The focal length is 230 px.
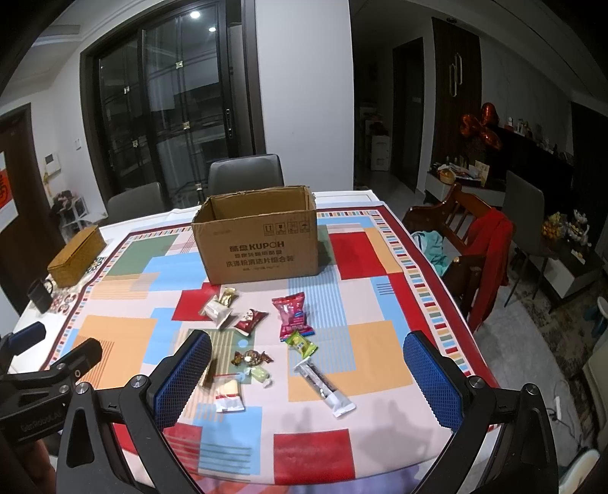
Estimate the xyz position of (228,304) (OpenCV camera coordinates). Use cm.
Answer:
(-15.5, 8.5, 44.0)

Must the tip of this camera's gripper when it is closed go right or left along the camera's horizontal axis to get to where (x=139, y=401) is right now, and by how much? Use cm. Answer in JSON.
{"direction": "left", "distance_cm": 5.7}

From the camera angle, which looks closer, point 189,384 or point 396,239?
point 189,384

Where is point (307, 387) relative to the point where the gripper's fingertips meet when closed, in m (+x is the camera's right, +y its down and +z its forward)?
(-0.001, 0.145, 0.175)

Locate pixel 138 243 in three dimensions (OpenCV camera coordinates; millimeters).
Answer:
(-596, -64, 670)

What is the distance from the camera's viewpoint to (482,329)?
1.092 m

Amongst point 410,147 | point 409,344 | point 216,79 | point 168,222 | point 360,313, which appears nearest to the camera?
point 409,344

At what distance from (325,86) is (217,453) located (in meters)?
1.691

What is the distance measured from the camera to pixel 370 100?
10.488ft

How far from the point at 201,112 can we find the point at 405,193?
249.0 cm

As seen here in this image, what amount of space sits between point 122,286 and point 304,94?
1.423 meters

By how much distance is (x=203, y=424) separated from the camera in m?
0.249

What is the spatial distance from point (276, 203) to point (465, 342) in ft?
1.621

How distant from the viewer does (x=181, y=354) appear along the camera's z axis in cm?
8.2

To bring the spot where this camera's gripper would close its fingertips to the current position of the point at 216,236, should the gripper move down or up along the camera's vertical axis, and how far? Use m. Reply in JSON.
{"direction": "up", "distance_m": 0.083}

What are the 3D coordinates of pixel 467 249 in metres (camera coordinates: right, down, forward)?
(0.554, -0.044, 0.674)

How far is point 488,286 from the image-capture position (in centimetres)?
58.5

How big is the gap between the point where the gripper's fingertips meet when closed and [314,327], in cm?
27.3

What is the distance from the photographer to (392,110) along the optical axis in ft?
9.321

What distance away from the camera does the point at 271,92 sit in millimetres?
1189

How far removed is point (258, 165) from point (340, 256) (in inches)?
29.74

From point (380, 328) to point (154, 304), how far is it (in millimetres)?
475

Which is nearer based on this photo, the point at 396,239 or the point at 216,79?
the point at 396,239

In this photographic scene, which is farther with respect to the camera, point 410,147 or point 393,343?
point 410,147

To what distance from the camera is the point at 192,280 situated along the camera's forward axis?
1.641ft

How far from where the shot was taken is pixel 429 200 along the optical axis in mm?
2423

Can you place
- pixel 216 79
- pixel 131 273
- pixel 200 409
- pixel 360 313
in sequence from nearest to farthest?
pixel 200 409, pixel 360 313, pixel 131 273, pixel 216 79
